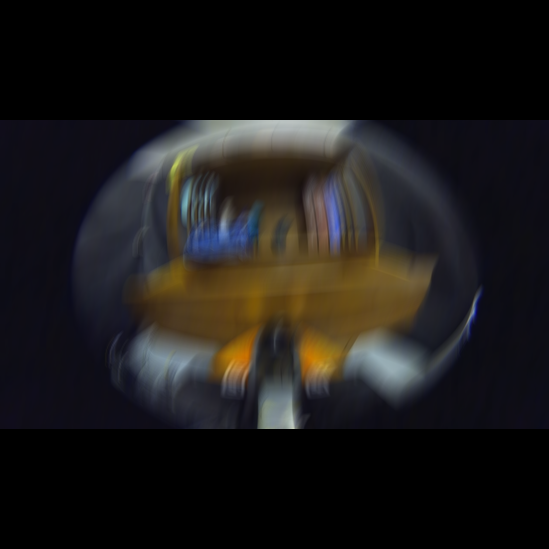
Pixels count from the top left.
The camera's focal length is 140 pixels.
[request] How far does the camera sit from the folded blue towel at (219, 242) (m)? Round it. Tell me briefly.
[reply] 0.31 m or so.
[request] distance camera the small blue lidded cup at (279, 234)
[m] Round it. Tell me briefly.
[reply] Approximately 0.49 m.
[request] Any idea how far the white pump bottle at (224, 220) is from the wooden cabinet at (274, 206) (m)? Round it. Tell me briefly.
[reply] roughly 0.24 m
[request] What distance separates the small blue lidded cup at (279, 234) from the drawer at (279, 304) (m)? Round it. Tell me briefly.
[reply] I'd say 0.41 m.
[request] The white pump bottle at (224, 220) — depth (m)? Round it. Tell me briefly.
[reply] Estimated at 0.46 m.
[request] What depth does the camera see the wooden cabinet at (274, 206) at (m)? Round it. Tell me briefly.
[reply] Roughly 0.55 m.
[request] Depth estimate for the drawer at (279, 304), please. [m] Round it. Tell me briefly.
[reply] I'd estimate 0.14 m.
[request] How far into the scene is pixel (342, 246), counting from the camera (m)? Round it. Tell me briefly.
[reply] Close to 0.29 m.
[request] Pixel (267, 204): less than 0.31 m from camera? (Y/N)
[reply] N
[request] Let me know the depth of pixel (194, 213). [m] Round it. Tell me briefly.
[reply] Depth: 0.38 m.
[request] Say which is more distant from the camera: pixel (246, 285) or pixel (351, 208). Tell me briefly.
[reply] It would be pixel (351, 208).
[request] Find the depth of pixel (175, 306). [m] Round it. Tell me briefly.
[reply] It's roughly 0.14 m from the lens.
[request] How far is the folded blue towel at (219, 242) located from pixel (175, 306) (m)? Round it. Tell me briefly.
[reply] Around 0.22 m, point to point.
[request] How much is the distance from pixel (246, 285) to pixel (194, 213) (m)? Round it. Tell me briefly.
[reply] That's roughly 0.46 m.
